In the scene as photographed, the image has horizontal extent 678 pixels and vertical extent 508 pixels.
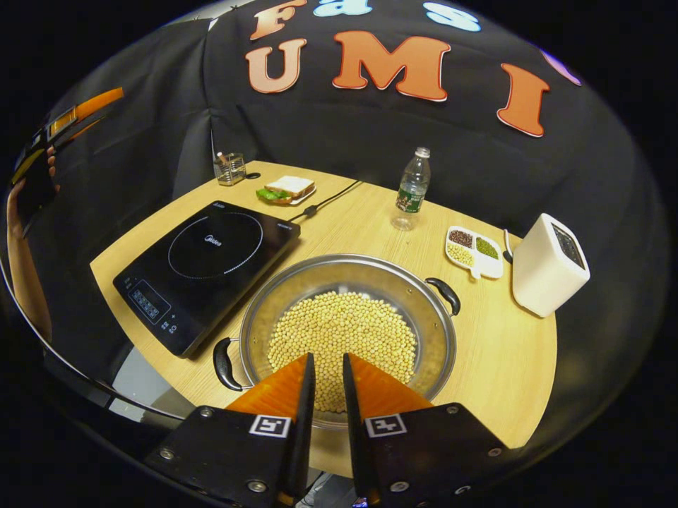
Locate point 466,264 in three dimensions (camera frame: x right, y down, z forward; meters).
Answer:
(0.282, 0.024, 0.446)

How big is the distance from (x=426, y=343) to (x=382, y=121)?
71.2 cm

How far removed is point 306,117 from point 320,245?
0.576m

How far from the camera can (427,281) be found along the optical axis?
1.189 feet

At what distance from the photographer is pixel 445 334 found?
0.245 meters

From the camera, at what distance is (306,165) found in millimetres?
834

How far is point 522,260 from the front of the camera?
409 mm

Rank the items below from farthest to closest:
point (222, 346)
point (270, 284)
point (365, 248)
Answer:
point (365, 248) > point (270, 284) > point (222, 346)

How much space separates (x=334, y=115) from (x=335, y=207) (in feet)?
1.290

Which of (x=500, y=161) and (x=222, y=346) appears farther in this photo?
(x=500, y=161)

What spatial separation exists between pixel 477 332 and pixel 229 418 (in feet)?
1.326

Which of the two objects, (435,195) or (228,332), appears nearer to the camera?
(228,332)

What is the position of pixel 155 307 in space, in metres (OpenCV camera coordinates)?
(-0.273, 0.090, 0.247)

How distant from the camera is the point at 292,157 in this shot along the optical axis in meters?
0.824

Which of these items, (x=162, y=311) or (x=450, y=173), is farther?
(x=450, y=173)

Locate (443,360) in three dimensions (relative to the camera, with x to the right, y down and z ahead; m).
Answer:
(0.125, 0.140, 0.220)

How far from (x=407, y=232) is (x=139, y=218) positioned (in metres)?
1.014

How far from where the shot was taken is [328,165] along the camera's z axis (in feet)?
2.635

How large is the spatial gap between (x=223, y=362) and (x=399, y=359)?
214 mm

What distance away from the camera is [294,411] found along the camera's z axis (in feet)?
0.248

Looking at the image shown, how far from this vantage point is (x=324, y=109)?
0.628 meters

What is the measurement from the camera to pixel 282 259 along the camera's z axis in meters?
0.426

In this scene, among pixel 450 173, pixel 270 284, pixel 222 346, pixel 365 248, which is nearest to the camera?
pixel 222 346
